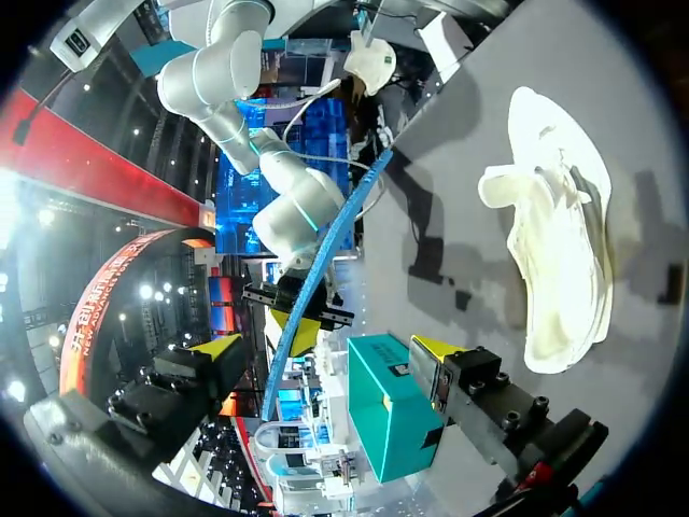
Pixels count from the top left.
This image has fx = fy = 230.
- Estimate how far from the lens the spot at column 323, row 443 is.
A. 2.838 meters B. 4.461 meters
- B
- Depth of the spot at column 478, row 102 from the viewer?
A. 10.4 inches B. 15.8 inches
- A
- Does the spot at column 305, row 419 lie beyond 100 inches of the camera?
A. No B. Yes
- B
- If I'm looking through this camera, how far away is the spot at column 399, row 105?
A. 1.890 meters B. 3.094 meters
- A
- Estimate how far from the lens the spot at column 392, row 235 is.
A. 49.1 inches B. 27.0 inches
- B
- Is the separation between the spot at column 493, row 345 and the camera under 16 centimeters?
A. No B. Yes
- A
